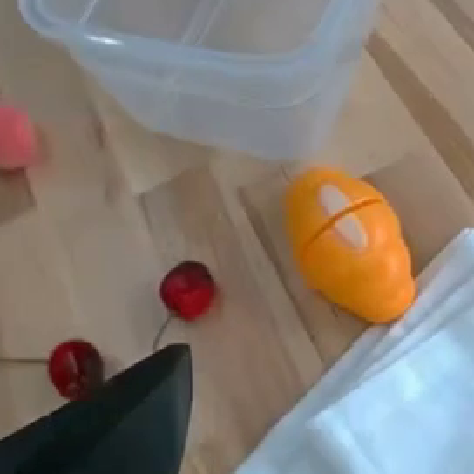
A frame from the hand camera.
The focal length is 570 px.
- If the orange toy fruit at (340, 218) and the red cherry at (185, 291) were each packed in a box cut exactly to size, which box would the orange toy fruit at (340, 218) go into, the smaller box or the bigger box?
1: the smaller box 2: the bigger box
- 2
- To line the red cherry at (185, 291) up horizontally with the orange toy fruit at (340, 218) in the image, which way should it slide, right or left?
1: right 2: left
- 1
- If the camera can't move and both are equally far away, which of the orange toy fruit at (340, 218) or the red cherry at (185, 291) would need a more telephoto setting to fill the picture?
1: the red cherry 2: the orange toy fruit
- 1
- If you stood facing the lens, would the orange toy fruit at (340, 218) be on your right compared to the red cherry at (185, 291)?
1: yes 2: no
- 2
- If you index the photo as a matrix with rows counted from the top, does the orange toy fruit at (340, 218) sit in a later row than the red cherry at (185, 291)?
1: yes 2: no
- 2
